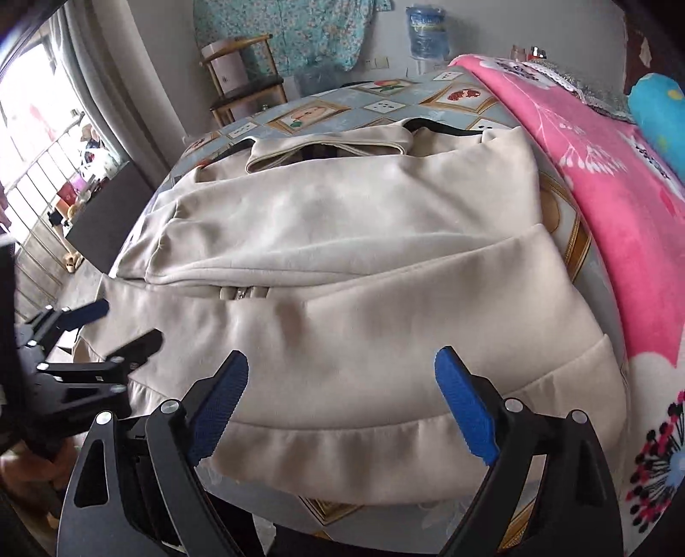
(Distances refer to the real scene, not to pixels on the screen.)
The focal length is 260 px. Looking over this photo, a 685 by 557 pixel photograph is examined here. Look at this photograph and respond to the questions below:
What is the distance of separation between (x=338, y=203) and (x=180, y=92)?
173.0 cm

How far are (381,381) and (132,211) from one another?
1603mm

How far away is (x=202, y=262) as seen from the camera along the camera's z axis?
202 mm

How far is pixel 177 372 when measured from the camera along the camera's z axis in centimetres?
16.3

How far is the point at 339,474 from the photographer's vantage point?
110 millimetres

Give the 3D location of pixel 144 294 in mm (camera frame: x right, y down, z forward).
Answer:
(-191, 10, 205)

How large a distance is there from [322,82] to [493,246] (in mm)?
1783

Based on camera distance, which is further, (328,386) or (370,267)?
(370,267)

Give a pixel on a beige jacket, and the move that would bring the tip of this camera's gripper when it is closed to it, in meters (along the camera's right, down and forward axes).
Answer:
(364, 325), offset (0.013, -0.012, 0.024)

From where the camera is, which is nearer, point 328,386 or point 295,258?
point 328,386

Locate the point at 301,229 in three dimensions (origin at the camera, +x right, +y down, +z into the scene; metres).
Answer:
(-0.032, -0.045, 0.215)

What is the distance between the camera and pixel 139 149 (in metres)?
1.053

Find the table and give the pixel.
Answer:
(569, 239)

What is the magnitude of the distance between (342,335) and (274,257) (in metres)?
0.074

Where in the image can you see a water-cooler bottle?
[423, 31]

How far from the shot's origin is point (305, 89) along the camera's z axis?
1394 millimetres

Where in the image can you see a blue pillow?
(659, 115)

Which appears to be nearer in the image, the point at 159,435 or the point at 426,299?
the point at 159,435

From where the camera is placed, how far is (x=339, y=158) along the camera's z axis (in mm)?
257

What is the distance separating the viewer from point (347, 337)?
0.154 metres

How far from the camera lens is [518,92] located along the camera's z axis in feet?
0.996
